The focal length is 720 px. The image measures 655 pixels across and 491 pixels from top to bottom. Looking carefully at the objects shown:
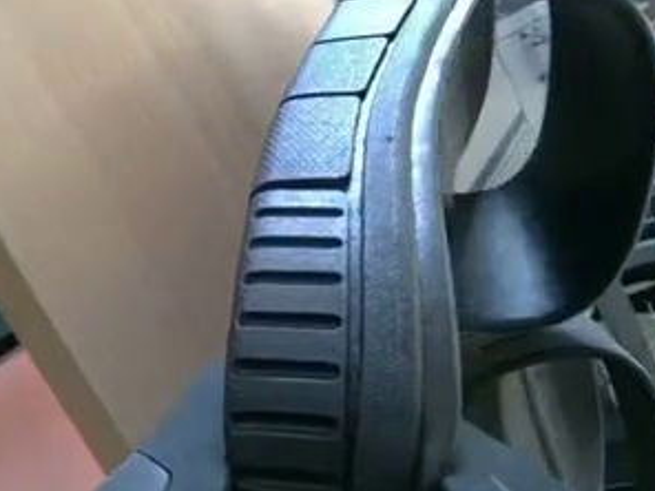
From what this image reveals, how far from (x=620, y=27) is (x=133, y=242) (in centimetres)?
10.4

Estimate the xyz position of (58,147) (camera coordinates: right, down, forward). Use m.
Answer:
(-0.054, -0.020, 0.140)

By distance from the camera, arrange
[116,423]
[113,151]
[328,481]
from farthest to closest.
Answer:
[113,151] > [116,423] > [328,481]

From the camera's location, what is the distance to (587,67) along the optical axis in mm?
153

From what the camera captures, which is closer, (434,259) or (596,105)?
(434,259)

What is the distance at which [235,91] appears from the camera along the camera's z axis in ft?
0.691

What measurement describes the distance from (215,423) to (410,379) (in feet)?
0.077

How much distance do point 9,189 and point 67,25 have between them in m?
0.048

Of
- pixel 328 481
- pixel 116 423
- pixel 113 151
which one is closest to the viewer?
pixel 328 481

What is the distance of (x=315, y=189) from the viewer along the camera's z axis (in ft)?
0.280

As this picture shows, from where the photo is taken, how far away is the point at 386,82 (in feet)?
0.311

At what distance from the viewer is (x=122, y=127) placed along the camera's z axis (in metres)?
0.160

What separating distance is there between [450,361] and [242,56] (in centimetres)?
16.3

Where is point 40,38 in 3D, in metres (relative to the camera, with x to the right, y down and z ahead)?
(-0.060, -0.043, 0.144)

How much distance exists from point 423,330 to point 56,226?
0.084 meters

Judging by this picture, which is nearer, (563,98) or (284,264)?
(284,264)

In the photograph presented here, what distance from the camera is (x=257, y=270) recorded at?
0.080 metres

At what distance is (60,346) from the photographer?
0.126 metres

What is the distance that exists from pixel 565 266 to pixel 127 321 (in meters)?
0.096

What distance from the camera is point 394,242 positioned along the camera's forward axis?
8.1 cm

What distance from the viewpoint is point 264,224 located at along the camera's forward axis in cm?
8.3

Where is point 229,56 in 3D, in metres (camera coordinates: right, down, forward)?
(-0.030, -0.056, 0.212)

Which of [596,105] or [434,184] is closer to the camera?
[434,184]
